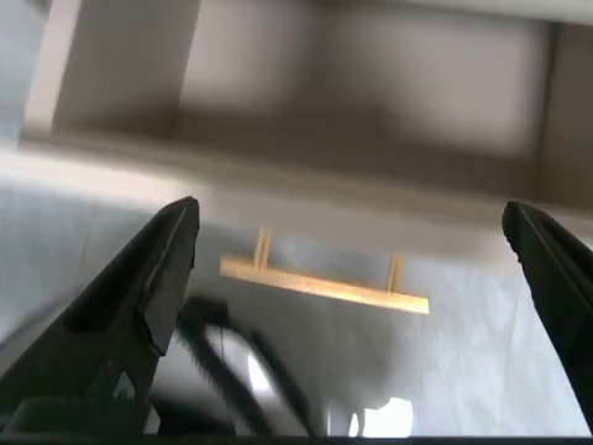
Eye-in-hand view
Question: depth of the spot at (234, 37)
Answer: 38.8 centimeters.

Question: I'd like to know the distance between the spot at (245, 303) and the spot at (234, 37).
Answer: 48.4 centimeters.

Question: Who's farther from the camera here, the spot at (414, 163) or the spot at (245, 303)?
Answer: The spot at (245, 303).

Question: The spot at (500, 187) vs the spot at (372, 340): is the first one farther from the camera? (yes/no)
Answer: No.

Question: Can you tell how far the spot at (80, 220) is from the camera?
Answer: 79.9 centimeters.

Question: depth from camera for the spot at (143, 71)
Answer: 33.4 centimeters.

